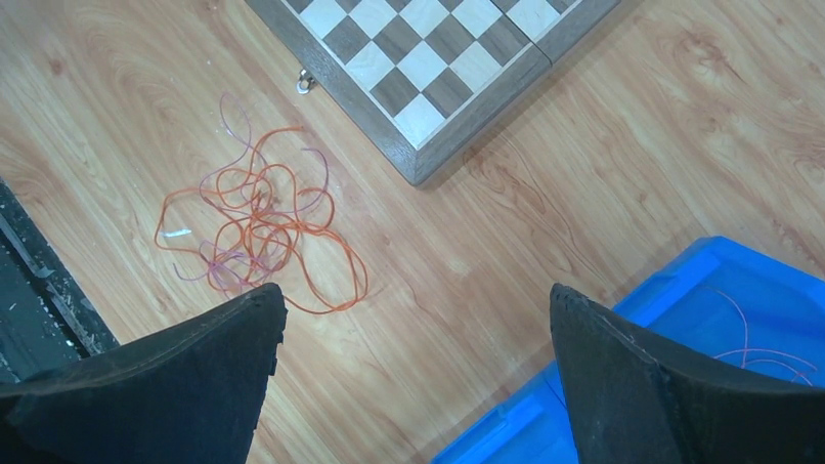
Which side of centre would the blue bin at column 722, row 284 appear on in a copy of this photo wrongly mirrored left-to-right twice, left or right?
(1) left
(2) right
(2) right
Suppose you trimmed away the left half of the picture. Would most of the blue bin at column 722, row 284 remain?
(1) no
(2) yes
(2) yes
